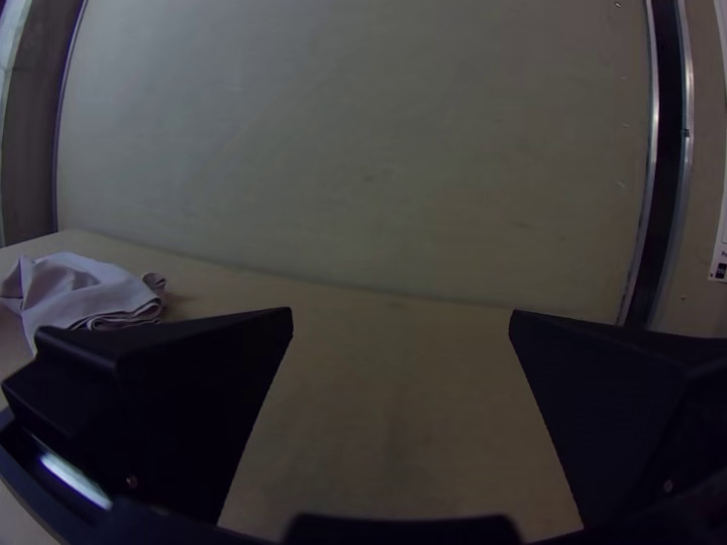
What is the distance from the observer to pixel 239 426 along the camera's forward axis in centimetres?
8.1

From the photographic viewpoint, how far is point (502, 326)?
476 millimetres

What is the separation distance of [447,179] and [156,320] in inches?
18.44

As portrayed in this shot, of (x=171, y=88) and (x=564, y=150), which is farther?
(x=171, y=88)

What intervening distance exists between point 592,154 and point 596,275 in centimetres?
21.1

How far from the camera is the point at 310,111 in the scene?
0.538 meters

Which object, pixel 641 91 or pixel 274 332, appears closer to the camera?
pixel 274 332

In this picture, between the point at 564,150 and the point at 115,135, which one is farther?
the point at 115,135

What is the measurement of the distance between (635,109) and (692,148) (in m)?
0.142

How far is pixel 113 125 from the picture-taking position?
2.068 ft

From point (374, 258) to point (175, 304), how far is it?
32.5 cm

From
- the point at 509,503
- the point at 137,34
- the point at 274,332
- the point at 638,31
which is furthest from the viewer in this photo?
the point at 137,34

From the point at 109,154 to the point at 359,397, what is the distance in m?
0.813

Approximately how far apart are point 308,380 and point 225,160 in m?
0.458

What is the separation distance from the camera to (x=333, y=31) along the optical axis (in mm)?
492

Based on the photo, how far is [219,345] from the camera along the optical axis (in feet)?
0.239

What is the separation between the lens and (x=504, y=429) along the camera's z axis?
268 millimetres

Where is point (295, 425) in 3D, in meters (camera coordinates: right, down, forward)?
(-0.058, 0.127, 0.264)

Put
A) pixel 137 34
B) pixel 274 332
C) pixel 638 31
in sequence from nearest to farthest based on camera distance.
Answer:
pixel 274 332, pixel 638 31, pixel 137 34

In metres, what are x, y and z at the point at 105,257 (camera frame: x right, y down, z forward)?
(-0.507, -0.009, 0.541)

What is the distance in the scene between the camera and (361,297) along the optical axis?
54.4cm

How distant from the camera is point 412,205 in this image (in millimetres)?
545

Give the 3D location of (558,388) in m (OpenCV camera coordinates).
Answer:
(0.049, 0.031, 0.076)
